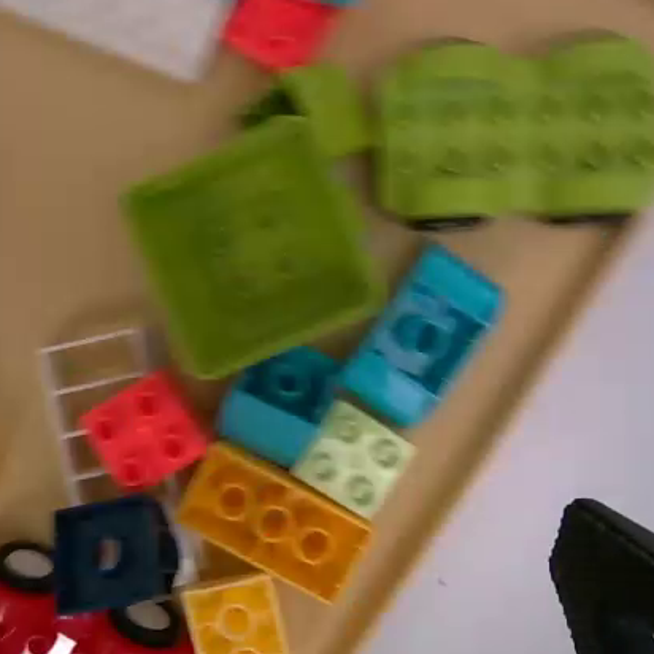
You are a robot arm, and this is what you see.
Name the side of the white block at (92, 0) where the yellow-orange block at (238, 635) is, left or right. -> right
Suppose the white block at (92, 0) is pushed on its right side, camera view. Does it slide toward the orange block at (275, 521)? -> no
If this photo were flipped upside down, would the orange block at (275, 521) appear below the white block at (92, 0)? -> no
